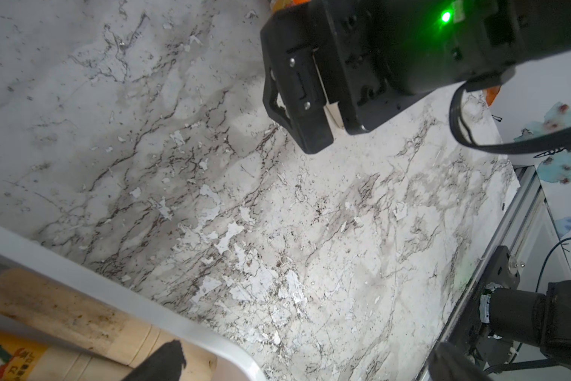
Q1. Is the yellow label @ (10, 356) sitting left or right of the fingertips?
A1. Left

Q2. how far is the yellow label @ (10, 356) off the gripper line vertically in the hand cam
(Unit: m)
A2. Down by 0.034 m

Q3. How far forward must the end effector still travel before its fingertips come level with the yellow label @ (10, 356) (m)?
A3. Around 0.022 m

